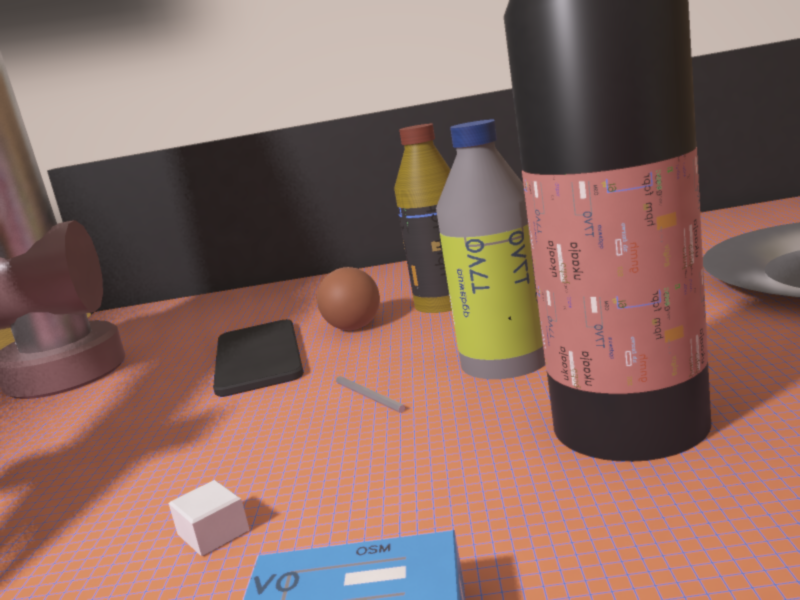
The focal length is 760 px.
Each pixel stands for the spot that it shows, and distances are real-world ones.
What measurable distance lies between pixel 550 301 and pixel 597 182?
0.072 m

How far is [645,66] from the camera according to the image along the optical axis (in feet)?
1.118

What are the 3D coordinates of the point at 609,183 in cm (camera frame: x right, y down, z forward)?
(9.9, -5.5, 35.6)

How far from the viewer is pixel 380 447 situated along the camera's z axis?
0.462 meters

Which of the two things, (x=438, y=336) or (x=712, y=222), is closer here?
(x=438, y=336)

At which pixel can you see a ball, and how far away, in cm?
(348,298), 65.3 cm

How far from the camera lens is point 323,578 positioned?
0.303 m

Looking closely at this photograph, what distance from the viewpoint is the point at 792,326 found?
0.530 metres

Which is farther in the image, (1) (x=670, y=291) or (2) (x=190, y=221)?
(2) (x=190, y=221)

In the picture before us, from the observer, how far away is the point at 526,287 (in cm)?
51.4

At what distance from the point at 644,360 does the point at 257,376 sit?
1.037 feet

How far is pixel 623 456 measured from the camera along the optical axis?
1.313 ft

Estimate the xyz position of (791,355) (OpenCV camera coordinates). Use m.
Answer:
(0.252, 0.036, 0.487)

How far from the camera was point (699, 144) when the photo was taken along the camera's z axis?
86.7cm

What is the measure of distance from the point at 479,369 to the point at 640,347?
0.169 metres

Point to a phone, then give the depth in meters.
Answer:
(256,358), 0.631 meters

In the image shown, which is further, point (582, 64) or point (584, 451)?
point (584, 451)

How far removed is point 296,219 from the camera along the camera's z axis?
2.936ft

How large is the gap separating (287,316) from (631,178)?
469 mm
